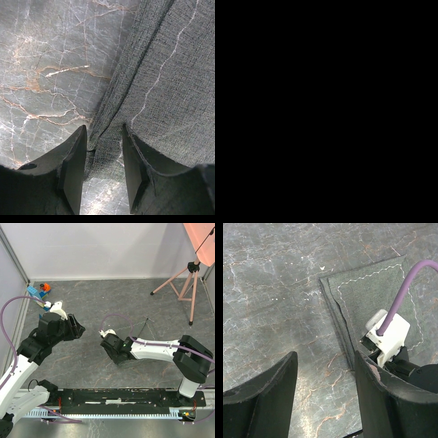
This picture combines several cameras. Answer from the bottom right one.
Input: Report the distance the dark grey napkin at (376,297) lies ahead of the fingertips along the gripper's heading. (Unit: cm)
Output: ~26.9 centimeters.
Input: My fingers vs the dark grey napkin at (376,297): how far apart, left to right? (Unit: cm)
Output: Right 11.9 centimeters.
